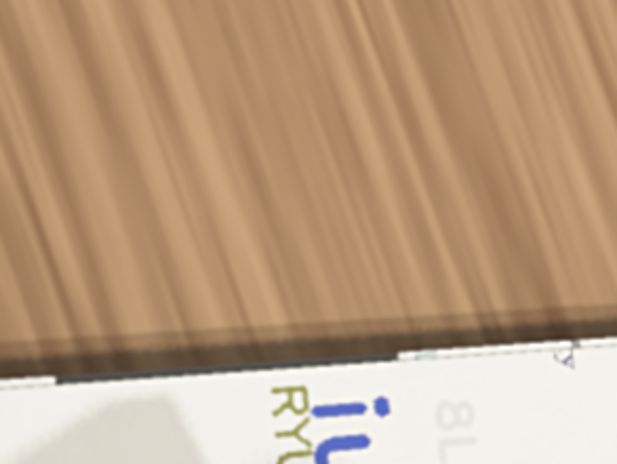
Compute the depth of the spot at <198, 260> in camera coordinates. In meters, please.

0.212 meters.

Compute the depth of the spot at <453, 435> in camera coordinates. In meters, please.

0.205 meters.

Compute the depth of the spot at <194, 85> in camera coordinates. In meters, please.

0.215 meters.

